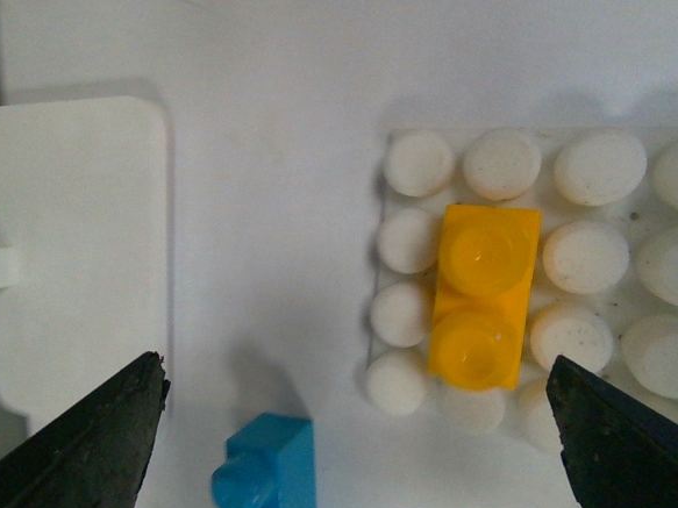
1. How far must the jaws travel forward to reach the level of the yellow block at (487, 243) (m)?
0.063m.
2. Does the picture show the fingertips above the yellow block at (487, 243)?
No.
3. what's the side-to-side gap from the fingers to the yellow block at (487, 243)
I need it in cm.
5.1cm to the right.
